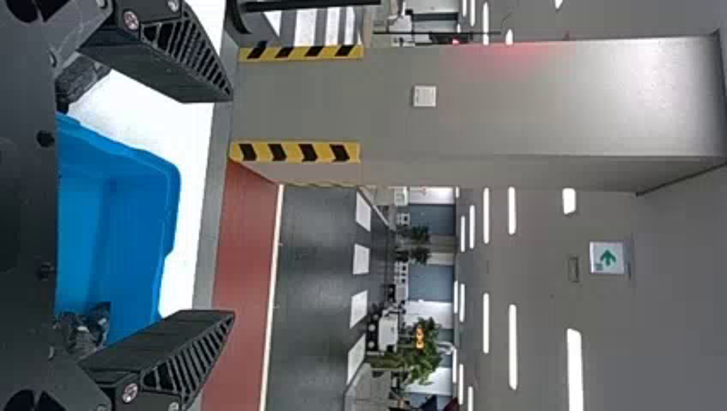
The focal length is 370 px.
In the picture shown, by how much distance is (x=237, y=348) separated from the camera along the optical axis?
2.593 meters

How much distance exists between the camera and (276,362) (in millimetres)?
3327

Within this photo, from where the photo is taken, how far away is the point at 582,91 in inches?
78.99

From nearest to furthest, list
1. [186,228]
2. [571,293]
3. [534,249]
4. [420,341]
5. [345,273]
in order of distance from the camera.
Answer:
[186,228] < [571,293] < [534,249] < [345,273] < [420,341]

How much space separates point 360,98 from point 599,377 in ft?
9.819

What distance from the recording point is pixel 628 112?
6.406ft

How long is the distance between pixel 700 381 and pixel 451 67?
7.180ft

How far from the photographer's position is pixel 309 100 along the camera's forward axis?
87.14 inches

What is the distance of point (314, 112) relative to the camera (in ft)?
7.203

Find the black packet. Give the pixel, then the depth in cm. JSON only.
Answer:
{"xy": [79, 83], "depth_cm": 40.3}

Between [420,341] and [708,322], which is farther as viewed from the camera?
[420,341]

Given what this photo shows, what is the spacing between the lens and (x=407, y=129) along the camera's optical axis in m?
2.102

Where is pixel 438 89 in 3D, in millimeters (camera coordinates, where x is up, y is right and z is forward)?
(650, 391, 2119)

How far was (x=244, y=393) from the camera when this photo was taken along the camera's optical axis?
2727 millimetres

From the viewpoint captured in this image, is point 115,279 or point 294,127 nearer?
point 115,279

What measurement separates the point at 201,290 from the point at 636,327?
9.395ft

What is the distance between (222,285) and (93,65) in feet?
7.065

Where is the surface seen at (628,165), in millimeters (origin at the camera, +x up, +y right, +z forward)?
(212, 1424, 2031)
